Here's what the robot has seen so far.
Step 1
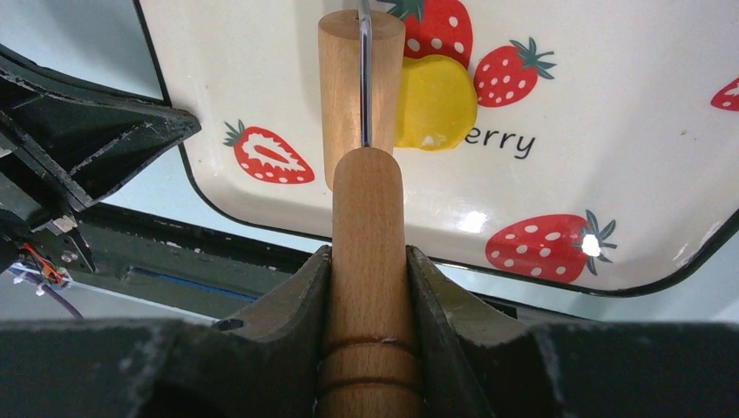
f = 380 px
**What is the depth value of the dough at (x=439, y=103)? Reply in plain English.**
About 8.1 in.

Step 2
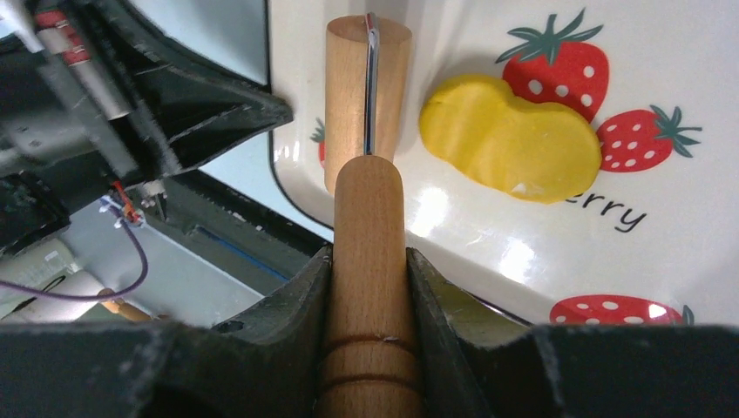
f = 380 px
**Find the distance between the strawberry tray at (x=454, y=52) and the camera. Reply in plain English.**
The depth is 7.4 in.

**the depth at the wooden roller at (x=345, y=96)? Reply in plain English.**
Maybe 6.9 in.

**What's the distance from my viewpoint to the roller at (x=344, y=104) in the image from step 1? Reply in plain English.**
It's roughly 7.0 in from the lens.

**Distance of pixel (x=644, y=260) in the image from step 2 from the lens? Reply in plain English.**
8.2 in or so.

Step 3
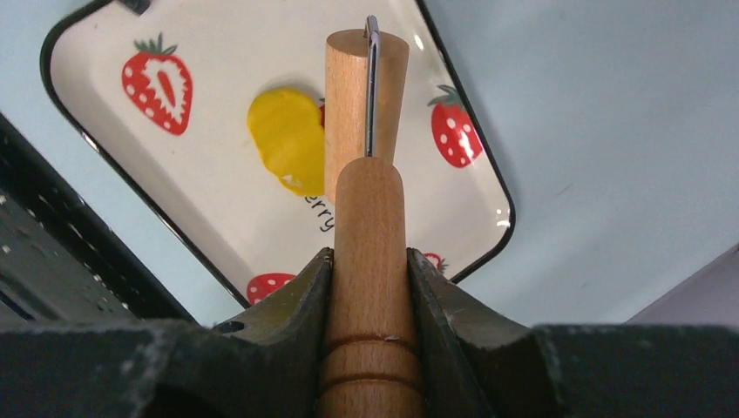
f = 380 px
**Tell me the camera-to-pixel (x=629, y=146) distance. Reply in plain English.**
Maybe 16.6 in.

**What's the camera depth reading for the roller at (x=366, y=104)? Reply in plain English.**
Roughly 6.6 in.

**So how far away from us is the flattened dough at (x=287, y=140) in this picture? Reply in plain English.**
About 11.9 in from the camera.

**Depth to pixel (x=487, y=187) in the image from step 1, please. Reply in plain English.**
Estimated at 9.8 in.

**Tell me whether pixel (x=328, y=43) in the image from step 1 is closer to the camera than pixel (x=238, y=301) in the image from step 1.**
yes

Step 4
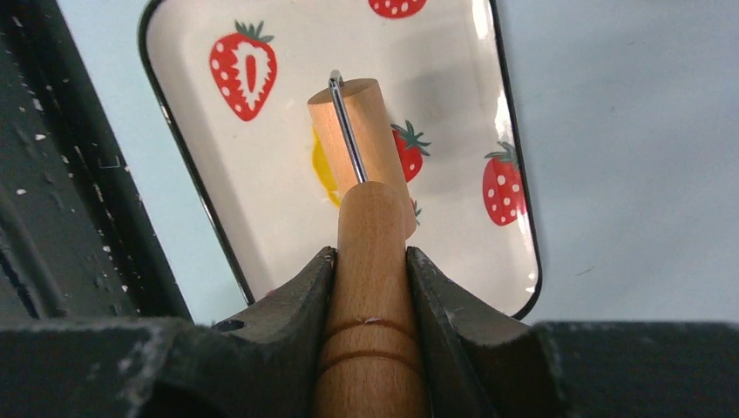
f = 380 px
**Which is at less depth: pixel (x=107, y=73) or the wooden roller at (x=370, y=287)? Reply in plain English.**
The wooden roller at (x=370, y=287), it seems.

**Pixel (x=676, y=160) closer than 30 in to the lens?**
yes

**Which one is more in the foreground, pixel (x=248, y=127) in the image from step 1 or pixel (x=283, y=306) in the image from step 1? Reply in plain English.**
It's pixel (x=283, y=306) in the image from step 1.

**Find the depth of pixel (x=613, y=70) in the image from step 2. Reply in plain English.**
Its depth is about 6.4 in.

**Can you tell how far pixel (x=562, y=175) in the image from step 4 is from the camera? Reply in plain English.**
Looks like 14.9 in.

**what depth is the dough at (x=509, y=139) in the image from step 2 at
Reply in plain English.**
Somewhere near 7.5 in.

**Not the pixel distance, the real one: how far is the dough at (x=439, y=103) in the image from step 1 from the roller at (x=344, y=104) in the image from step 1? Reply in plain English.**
About 2.3 in apart.

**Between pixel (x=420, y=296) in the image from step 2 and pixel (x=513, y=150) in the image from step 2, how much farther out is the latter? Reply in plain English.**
3.6 in, approximately.

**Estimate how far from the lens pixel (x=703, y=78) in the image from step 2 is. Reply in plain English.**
Its depth is about 5.9 in.

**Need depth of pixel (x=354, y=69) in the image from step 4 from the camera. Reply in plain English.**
Somewhere near 11.5 in.

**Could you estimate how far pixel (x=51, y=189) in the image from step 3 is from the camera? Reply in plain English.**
The camera is 11.1 in from pixel (x=51, y=189) in the image from step 3.

